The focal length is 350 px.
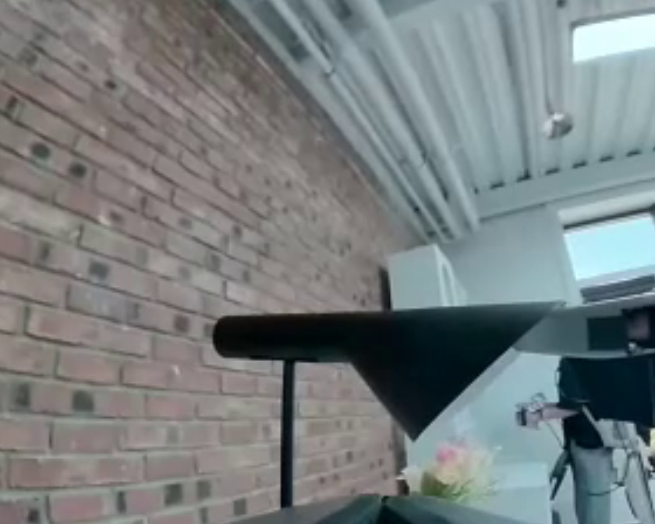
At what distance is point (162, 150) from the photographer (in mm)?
835

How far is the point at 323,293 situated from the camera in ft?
4.30

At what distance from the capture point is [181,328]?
0.75 metres

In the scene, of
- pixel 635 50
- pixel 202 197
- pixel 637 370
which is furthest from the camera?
pixel 635 50

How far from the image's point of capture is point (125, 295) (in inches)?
25.87

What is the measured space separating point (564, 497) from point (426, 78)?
295.0cm

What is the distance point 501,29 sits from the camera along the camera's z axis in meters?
1.65

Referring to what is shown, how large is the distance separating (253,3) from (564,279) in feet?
8.77

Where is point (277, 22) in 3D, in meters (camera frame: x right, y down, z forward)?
(-0.237, -1.046, 1.445)

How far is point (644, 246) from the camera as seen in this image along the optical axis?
235.3 cm

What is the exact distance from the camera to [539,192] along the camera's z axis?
2.67 metres

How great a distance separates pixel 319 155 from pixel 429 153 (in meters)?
0.94

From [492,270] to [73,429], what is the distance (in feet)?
9.34

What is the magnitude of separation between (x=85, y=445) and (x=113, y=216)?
1.418ft

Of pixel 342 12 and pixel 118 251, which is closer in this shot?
pixel 118 251

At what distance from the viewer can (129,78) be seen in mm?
785

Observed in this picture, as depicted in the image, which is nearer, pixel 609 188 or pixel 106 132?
pixel 106 132

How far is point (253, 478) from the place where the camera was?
76.9cm

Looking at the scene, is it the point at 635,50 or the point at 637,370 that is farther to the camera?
the point at 635,50

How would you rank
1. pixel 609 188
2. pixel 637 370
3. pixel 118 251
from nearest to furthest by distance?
pixel 637 370 < pixel 118 251 < pixel 609 188

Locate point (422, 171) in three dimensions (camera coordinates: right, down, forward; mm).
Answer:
(566, -563, 2116)

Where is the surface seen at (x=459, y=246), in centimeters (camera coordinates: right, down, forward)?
(112.8, -15.2, 292.3)

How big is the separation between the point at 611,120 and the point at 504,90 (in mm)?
961
